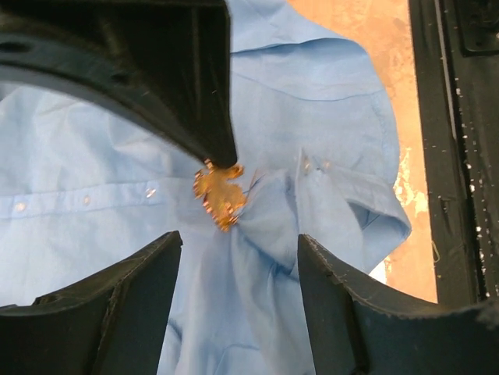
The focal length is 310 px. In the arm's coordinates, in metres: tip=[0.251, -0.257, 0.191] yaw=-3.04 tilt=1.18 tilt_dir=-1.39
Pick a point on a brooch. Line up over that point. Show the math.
Brooch: pixel (224, 197)
Where the gripper would land: (279, 268)
Error right in the picture: about -0.010 m
Error up in the picture: about 0.024 m
Picture right, in the arm's axes = (cos(yaw), sin(yaw)) = (cos(-3.04), sin(-3.04)) = (-0.995, -0.101)
Picture up, in the arm's axes = (-sin(yaw), cos(yaw)) = (0.101, -0.995)
Move = error right * picture right + error up * picture up = -0.010 * (-0.995, -0.101) + 0.024 * (0.101, -0.995) = (0.012, -0.023) m
Target = tip + move = (0.251, -0.257) + (0.012, -0.023) = (0.263, -0.280) m
Length of the move = sqrt(0.012^2 + (-0.023)^2) = 0.026 m
Lined up already (within 0.02 m)? 0.026 >= 0.02, so no
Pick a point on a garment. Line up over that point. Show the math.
Garment: pixel (94, 187)
Where the gripper would land: (279, 268)
Error right in the picture: about -0.221 m
Error up in the picture: about 0.097 m
Picture right, in the arm's axes = (cos(yaw), sin(yaw)) = (cos(-3.04), sin(-3.04)) = (-0.995, -0.101)
Picture up, in the arm's axes = (-sin(yaw), cos(yaw)) = (0.101, -0.995)
Move = error right * picture right + error up * picture up = -0.221 * (-0.995, -0.101) + 0.097 * (0.101, -0.995) = (0.230, -0.074) m
Target = tip + move = (0.251, -0.257) + (0.230, -0.074) = (0.481, -0.331) m
Length of the move = sqrt(0.230^2 + (-0.074)^2) = 0.242 m
Lined up already (within 0.02 m)? 0.242 >= 0.02, so no
